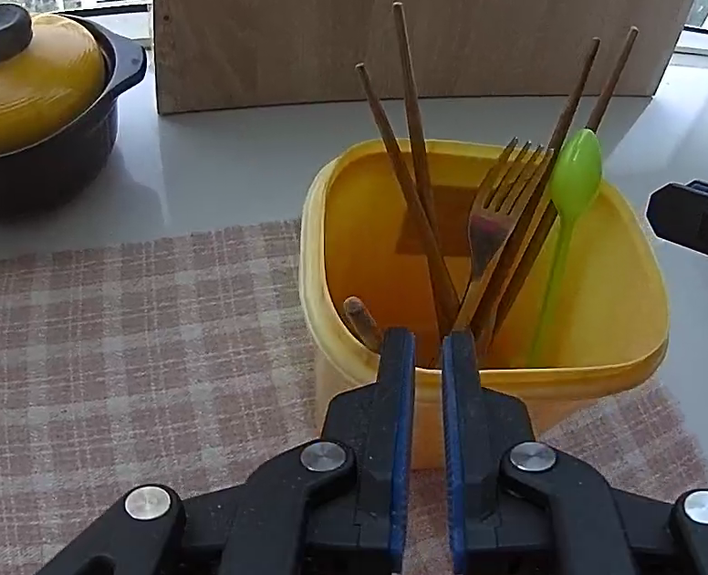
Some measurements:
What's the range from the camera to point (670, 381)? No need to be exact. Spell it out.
thirty-five centimetres

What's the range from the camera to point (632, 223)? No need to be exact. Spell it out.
twenty-three centimetres

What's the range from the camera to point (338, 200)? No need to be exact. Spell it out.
twenty-three centimetres

